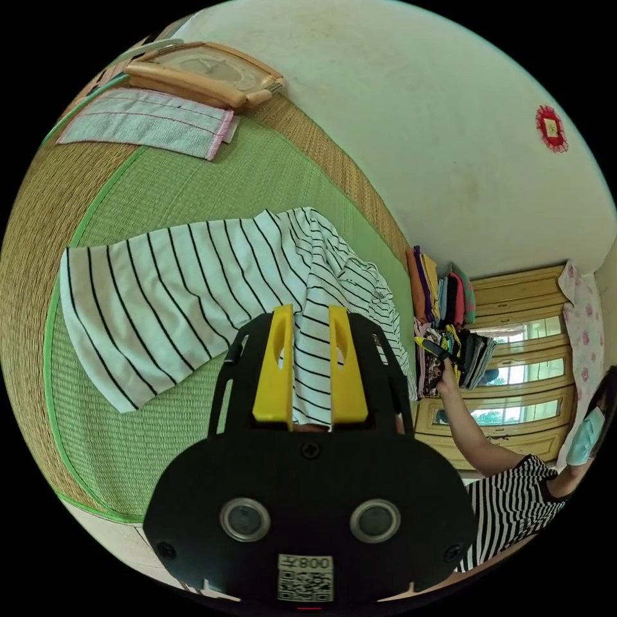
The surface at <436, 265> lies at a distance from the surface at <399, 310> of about 1225 millimeters.
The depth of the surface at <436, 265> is 1614 millimeters.
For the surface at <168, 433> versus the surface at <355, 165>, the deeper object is the surface at <355, 165>.
